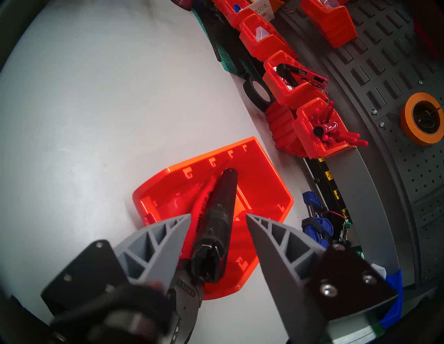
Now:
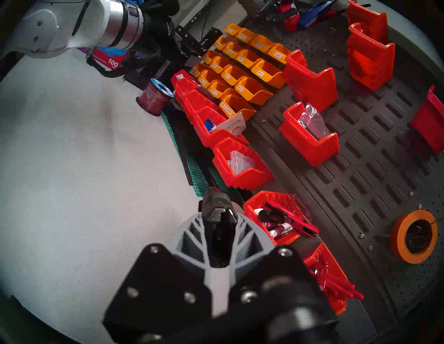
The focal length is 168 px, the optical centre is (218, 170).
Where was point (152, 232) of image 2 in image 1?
[188, 74]
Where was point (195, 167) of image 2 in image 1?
[224, 52]
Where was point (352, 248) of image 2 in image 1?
[365, 124]
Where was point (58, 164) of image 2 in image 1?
[117, 24]
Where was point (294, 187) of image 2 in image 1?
[316, 69]
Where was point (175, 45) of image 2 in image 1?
out of view
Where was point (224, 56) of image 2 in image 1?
out of view
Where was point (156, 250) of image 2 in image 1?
on the gripper
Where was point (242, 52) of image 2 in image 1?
out of view
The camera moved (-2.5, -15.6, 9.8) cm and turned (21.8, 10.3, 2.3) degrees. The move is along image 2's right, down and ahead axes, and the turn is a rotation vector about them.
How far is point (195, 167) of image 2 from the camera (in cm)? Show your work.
Match in image 1: (224, 52)
Lens distortion: too large to triangulate
Depth by eye ~ 52.0 cm
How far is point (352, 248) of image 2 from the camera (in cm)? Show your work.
Match in image 1: (365, 124)
Lens distortion: too large to triangulate
Depth by eye ~ 34.3 cm
